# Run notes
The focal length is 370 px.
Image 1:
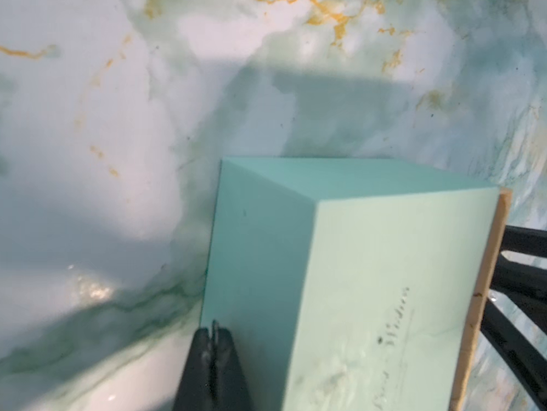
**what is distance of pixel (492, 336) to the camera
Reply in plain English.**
Looks like 17.3 centimetres.

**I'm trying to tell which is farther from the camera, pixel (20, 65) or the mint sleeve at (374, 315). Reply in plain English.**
It's the mint sleeve at (374, 315).

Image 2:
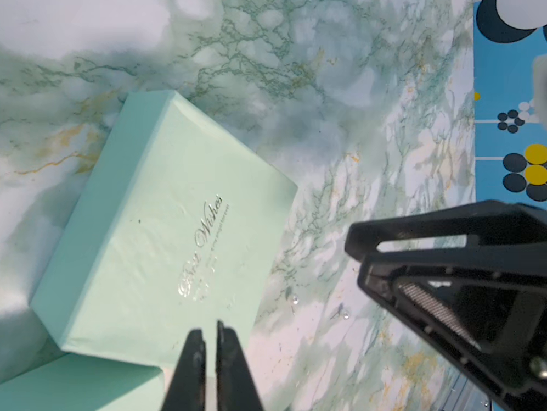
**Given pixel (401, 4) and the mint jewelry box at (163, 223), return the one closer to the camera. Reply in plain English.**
The mint jewelry box at (163, 223) sits closer.

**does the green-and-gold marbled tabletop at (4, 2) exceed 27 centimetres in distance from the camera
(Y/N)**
N

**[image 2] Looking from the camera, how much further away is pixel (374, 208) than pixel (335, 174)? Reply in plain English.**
Roughly 5.8 centimetres farther from the camera.

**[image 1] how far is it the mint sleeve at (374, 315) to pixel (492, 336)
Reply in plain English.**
About 8.9 centimetres apart.

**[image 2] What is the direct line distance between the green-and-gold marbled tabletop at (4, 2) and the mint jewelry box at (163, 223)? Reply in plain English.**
Somewhere around 9.6 centimetres.

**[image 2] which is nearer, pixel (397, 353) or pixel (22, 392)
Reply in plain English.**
I'd say pixel (22, 392).

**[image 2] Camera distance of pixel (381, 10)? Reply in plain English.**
I'd say 33.2 centimetres.

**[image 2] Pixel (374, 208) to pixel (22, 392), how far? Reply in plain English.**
The distance is about 29.8 centimetres.

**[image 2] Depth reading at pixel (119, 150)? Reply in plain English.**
Its depth is about 14.0 centimetres.

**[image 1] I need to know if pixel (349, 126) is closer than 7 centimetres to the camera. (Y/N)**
N

